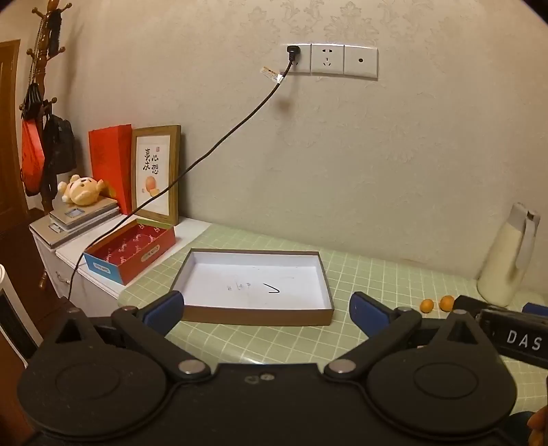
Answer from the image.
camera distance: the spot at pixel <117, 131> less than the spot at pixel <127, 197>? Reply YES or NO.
YES
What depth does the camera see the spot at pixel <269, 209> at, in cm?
76.6
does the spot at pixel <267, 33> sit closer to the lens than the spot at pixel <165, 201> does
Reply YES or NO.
YES
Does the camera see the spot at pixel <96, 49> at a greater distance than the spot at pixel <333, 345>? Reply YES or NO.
YES
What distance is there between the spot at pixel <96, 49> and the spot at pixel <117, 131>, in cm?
56.6
